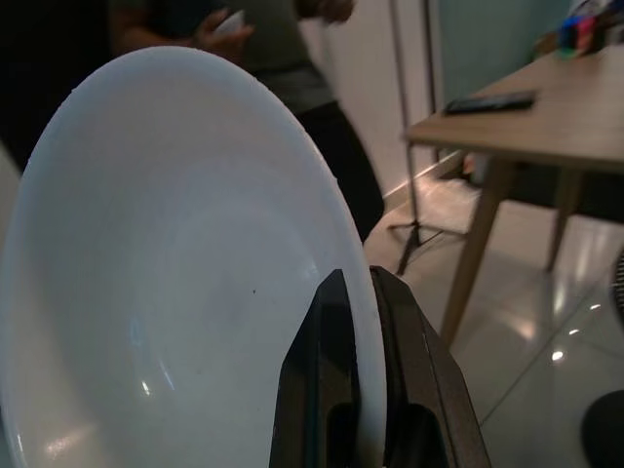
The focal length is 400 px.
Is pixel (x=308, y=92) less than 200 cm out from the lens?
[1] No
[2] Yes
-> 2
Give the depth of pixel (x=319, y=318) relative to the camera.
[1] 14 cm
[2] 26 cm
[3] 4 cm
[4] 7 cm
-> 4
Determine whether pixel (x=277, y=423) is positioned at a distance of less than 3 cm from the camera.
[1] Yes
[2] No
-> 2
Does pixel (x=374, y=325) lie beyond 17 cm of the camera?
[1] Yes
[2] No
-> 2
Distance of pixel (x=177, y=351) from the lens?
[1] 14 cm
[2] 7 cm
[3] 4 cm
-> 1
